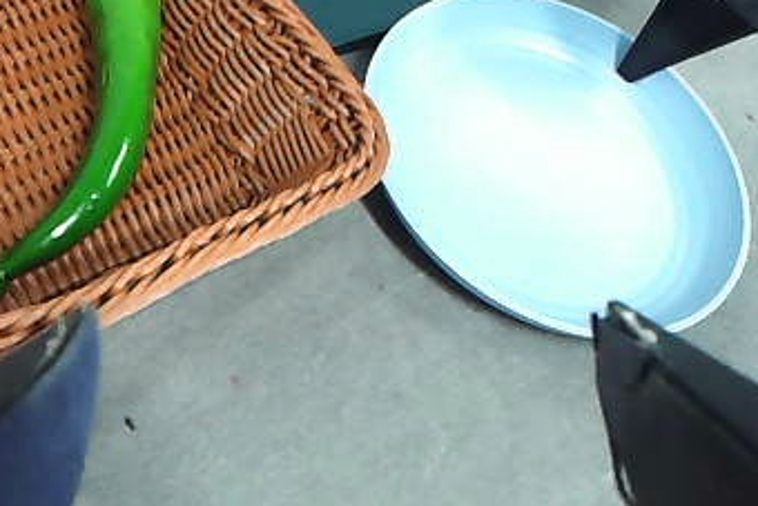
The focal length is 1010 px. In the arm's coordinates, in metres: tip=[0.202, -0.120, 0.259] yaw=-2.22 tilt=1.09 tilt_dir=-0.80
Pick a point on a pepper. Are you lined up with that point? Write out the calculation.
Pepper: at (101, 123)
Where the gripper would land if it went straight down: below the picture
Gap right in the picture: about -0.046 m
Gap up in the picture: about 0.206 m
Picture right, in the arm's axes = (cos(yaw), sin(yaw)) = (cos(-2.22), sin(-2.22)) = (-0.605, -0.797)
Picture up, in the arm's axes = (-sin(yaw), cos(yaw)) = (0.797, -0.605)
Move = gap right * picture right + gap up * picture up = -0.046 * (-0.605, -0.797) + 0.206 * (0.797, -0.605) = (0.192, -0.088) m
Goal = tip + move = (0.202, -0.120) + (0.192, -0.088) = (0.394, -0.208) m
Length of the move = sqrt(0.192^2 + (-0.088)^2) = 0.211 m
Lined up (within 0.02 m)? 0.211 >= 0.02, so no
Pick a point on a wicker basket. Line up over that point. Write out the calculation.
Wicker basket: at (270, 76)
Where the gripper would land if it went straight down: below the picture
Gap right in the picture: about 0.019 m
Gap up in the picture: about 0.240 m
Picture right, in the arm's axes = (cos(yaw), sin(yaw)) = (cos(-2.22), sin(-2.22)) = (-0.605, -0.797)
Picture up, in the arm's axes = (-sin(yaw), cos(yaw)) = (0.797, -0.605)
Move = gap right * picture right + gap up * picture up = 0.019 * (-0.605, -0.797) + 0.240 * (0.797, -0.605) = (0.180, -0.160) m
Goal = tip + move = (0.202, -0.120) + (0.180, -0.160) = (0.382, -0.280) m
Length of the move = sqrt(0.180^2 + (-0.160)^2) = 0.241 m
Lined up already (within 0.02 m)? 0.241 >= 0.02, so no
